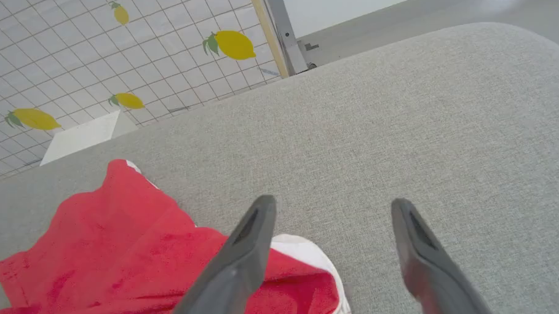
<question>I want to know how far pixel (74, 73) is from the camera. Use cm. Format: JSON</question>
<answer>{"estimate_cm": 83.5}</answer>
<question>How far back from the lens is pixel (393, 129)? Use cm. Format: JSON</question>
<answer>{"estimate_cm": 25.8}</answer>
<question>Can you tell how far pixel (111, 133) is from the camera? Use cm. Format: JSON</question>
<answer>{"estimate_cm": 85.3}</answer>
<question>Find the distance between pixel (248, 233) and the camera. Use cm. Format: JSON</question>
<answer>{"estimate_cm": 9.1}</answer>
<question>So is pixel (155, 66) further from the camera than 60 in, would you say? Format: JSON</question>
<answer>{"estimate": false}</answer>
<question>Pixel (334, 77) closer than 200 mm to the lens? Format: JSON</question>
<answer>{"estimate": false}</answer>
